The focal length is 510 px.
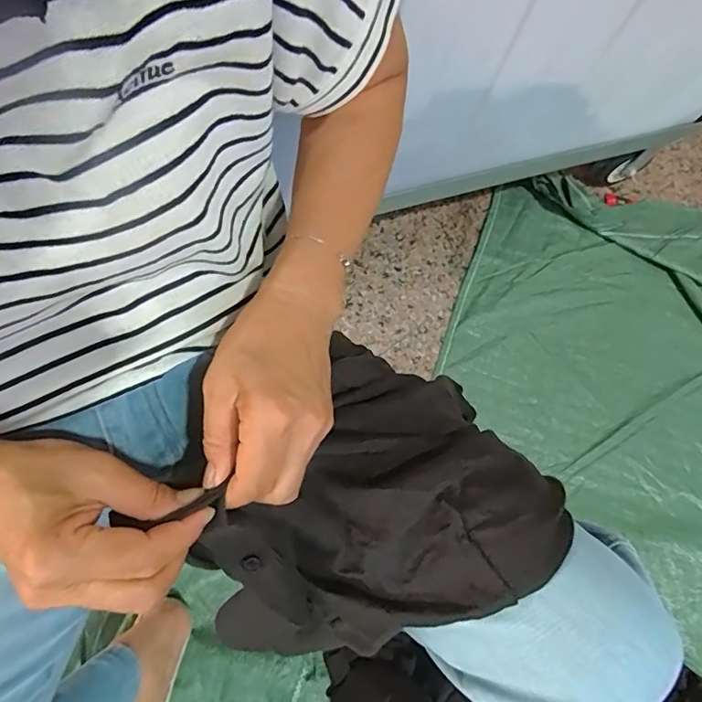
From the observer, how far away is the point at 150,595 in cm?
25.6

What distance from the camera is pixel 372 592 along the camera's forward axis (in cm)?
33.4

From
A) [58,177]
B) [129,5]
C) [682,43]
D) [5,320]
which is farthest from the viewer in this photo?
[682,43]

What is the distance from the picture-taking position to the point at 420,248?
0.918m

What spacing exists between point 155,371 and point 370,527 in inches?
6.58

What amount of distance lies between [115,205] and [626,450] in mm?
819

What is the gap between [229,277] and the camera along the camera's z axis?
330mm

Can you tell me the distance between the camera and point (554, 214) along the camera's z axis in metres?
0.938

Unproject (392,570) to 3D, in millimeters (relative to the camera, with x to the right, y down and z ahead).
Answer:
(27, 142, 331)

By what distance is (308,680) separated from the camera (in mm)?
619

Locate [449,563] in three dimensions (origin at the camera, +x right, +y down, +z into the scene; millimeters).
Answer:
(62, 134, 323)

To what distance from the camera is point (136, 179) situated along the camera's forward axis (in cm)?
22.7

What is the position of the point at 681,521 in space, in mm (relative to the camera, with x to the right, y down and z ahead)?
(493, 255, 764)

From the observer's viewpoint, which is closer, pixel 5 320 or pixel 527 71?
pixel 5 320

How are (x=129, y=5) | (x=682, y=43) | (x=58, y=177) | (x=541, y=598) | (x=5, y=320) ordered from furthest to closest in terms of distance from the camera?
(x=682, y=43), (x=541, y=598), (x=5, y=320), (x=58, y=177), (x=129, y=5)

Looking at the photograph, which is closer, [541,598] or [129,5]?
[129,5]

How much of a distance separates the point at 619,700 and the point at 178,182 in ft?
1.241

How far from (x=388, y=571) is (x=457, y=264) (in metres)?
0.672

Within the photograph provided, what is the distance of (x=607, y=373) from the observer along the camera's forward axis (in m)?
0.845

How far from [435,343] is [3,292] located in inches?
27.04

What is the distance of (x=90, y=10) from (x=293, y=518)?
0.286m

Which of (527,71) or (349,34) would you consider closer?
(349,34)

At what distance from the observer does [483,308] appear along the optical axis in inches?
34.62
